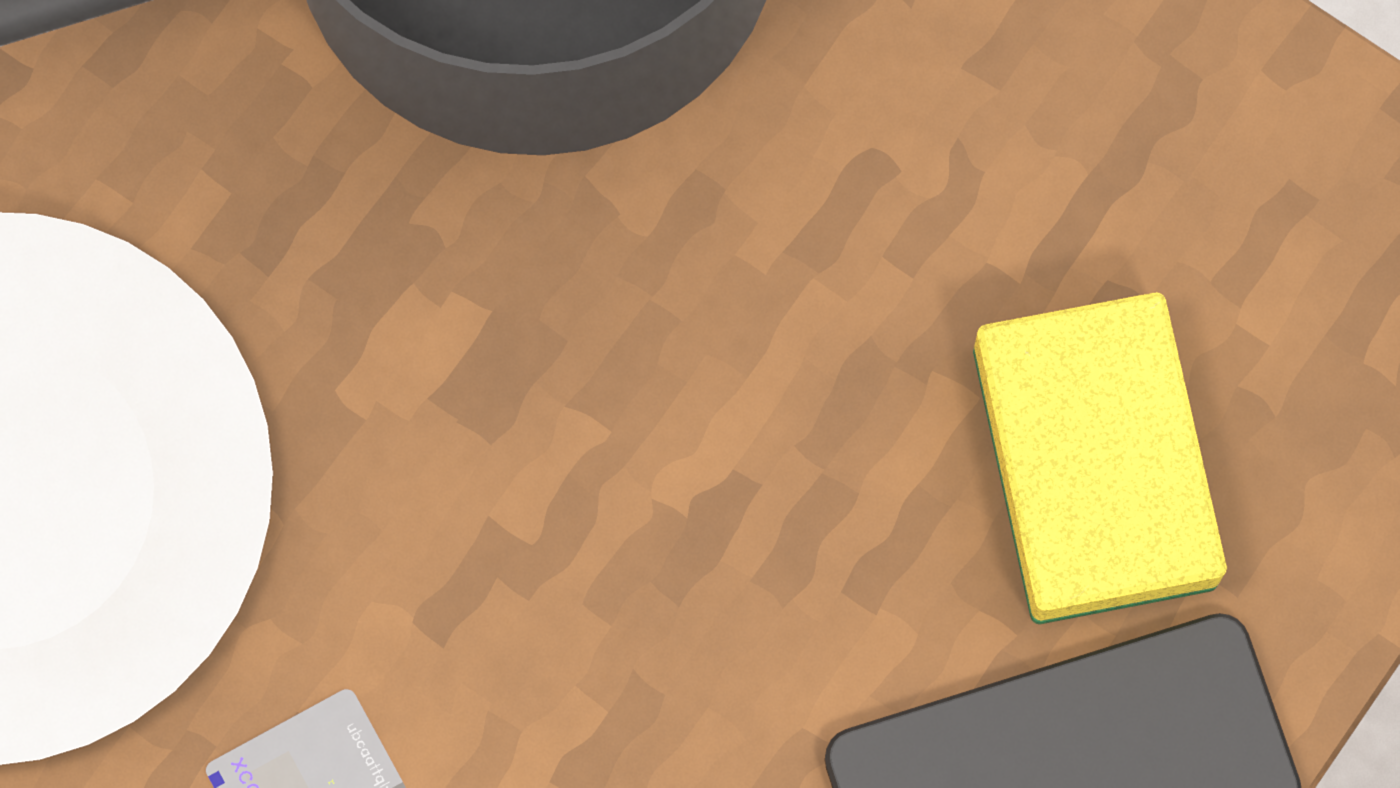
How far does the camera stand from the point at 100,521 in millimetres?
1418

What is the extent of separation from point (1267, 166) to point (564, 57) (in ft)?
0.780

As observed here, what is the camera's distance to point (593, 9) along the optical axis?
146.0 centimetres

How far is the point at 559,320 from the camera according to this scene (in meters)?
1.439

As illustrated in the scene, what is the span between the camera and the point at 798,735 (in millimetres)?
1406

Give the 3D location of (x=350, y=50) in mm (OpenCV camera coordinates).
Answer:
(-114, -112, 1419)

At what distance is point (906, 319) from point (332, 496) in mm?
198

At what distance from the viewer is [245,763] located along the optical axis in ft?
4.601

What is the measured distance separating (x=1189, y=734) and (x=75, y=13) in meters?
0.421

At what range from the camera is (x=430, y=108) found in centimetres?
142.3

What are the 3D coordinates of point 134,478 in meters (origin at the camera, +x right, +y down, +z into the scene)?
(-0.185, 0.028, 1.422)

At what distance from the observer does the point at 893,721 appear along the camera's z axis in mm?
1398

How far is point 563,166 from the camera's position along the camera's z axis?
4.762 feet

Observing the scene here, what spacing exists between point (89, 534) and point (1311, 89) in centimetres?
43.2

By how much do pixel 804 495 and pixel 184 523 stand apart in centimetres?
20.2

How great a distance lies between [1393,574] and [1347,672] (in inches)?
1.42

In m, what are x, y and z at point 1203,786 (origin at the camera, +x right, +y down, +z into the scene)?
(0.161, 0.126, 1.393)

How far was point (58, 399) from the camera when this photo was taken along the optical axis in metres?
1.428
